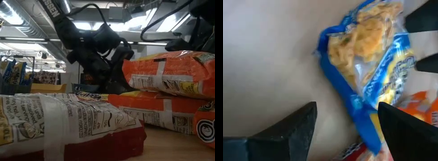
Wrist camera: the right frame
Distance from the fingertips to the blue-and-yellow Maruchan noodle packet at pixel <367, 76>: 0.028 m.
